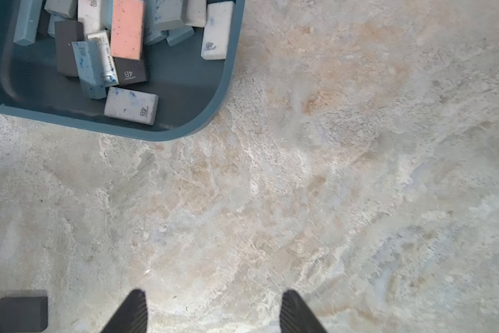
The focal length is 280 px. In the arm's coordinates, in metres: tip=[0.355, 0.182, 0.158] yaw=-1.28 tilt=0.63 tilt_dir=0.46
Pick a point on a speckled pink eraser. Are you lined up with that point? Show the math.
Speckled pink eraser: pixel (128, 15)
Spot straight below the gripper: (238, 239)
Error right in the image ≈ -0.086 m
Error up in the image ≈ 0.167 m
Image right, in the arm's axes = (cos(yaw), sin(yaw)) = (cos(-1.28), sin(-1.28)) = (0.287, -0.958)
Image up, in the arm's axes = (-sin(yaw), cos(yaw)) = (0.958, 0.287)
Move = error right × image right + error up × image up = -0.086 × (0.287, -0.958) + 0.167 × (0.958, 0.287) = (0.135, 0.130) m
Target = tip + move = (0.355, 0.182) + (0.135, 0.130) = (0.490, 0.312) m
Length of the move = √(0.135² + 0.130²) = 0.187 m
Lined up (within 0.02 m)? 0.187 ≥ 0.02, so no
